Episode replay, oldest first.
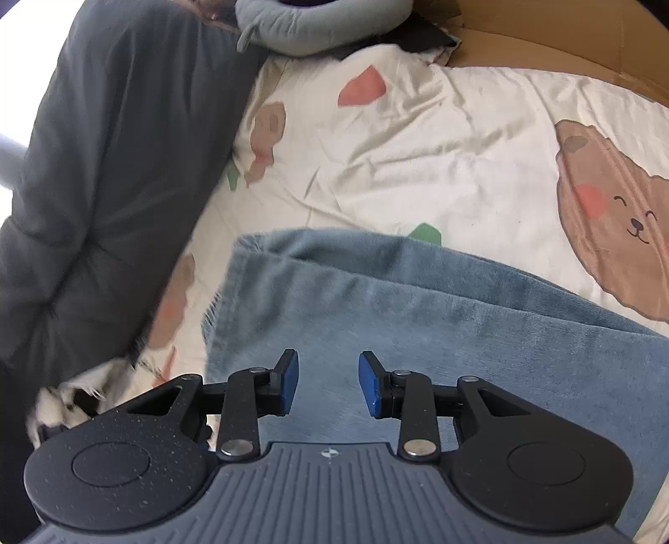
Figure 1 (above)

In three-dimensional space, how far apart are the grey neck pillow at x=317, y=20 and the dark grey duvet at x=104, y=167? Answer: About 41.5 centimetres
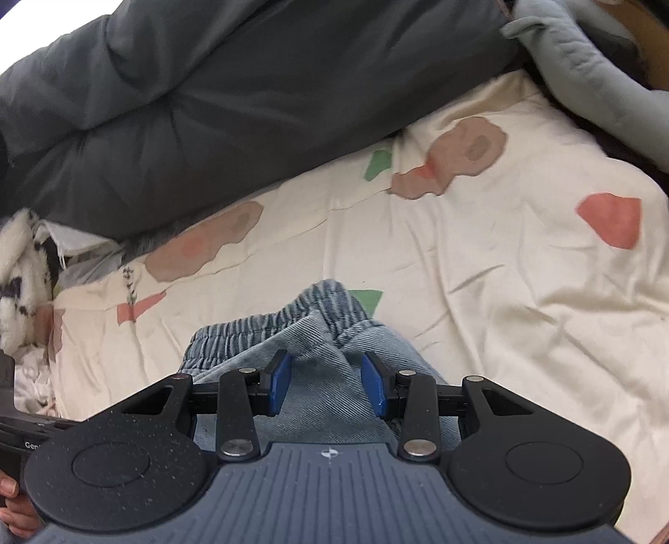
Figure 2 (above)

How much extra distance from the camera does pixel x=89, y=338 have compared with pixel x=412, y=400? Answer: About 26.0 centimetres
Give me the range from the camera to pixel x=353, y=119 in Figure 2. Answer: About 33.8 centimetres
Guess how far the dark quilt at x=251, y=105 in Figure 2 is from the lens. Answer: About 32.4 centimetres
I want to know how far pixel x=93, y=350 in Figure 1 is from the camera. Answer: About 48.6 centimetres
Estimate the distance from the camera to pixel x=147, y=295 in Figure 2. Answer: About 36.3 centimetres
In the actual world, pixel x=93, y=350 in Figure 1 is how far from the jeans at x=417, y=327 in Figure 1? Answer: About 61.6 centimetres
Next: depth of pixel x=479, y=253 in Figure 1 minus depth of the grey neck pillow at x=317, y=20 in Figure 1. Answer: About -7.1 centimetres
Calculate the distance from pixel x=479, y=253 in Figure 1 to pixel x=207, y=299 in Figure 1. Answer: About 38.6 centimetres
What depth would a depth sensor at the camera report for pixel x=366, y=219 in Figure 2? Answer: About 30.7 centimetres
